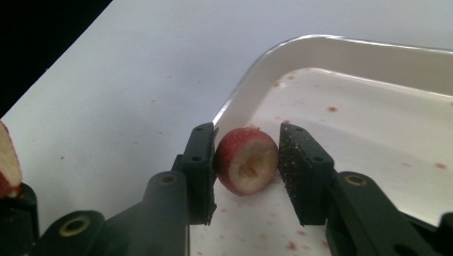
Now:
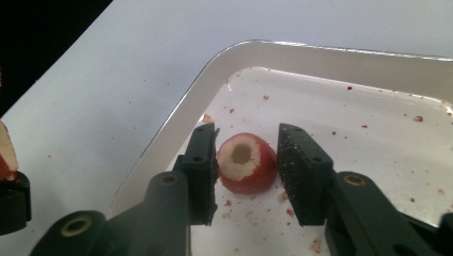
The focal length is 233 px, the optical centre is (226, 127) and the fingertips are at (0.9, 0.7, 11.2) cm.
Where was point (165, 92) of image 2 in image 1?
[196, 91]
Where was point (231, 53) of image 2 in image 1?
[284, 51]
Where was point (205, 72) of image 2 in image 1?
[253, 72]
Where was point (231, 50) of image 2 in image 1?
[285, 47]
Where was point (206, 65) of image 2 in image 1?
[255, 63]
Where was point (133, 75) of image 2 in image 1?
[155, 69]
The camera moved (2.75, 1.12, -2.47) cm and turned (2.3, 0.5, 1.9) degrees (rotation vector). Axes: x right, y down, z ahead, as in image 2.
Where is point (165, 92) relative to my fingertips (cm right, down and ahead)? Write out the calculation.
Same point in image 1: (196, 91)
Lens distortion: small
Without the rotation = (196, 91) rotated by (-2.3, -0.5, -1.9) degrees = (193, 102)
Parallax in x = 193 - 165 = 28 px
Pixels from centre = 193 - 226 = -33 px
Depth = (focal length * move right - pixels from centre * move ahead) / parallax = (233 * 2.75 - (-33) * (-2.47)) / 28 = (640.75 - 81.51) / 28 = 559.24 / 28 = 20.0 cm
Right of the camera = (x - centre x) * depth / focal length = (165 - 226) * 20.0 / 233 = -5.2 cm
Down from the camera = (y - centre y) * depth / focal length = (92 - 127) * 20.0 / 233 = -3.0 cm
From the fingertips = (right, down, depth) - fingertips = (-5.2, -3.0, 20.0) - (0.9, 0.7, 11.2) = (-6.1, -3.7, 8.8) cm
Would closing now pinch that exact spot? no
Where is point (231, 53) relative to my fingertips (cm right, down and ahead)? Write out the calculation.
Same point in image 1: (284, 51)
Lens distortion: small
Without the rotation = (284, 51) rotated by (-2.3, -0.5, -1.9) degrees = (279, 60)
Parallax in x = 279 - 231 = 48 px
Pixels from centre = 279 - 226 = 53 px
Depth = (focal length * move right - pixels from centre * move ahead) / parallax = (233 * 2.75 - 53 * (-2.47)) / 48 = (640.75 - (-130.91)) / 48 = 771.66 / 48 = 16.1 cm
Right of the camera = (x - centre x) * depth / focal length = (231 - 226) * 16.1 / 233 = 0.3 cm
Down from the camera = (y - centre y) * depth / focal length = (53 - 127) * 16.1 / 233 = -5.1 cm
From the fingertips = (right, down, depth) - fingertips = (0.3, -5.1, 16.1) - (0.9, 0.7, 11.2) = (-0.6, -5.8, 4.9) cm
Would closing now pinch that exact spot? no
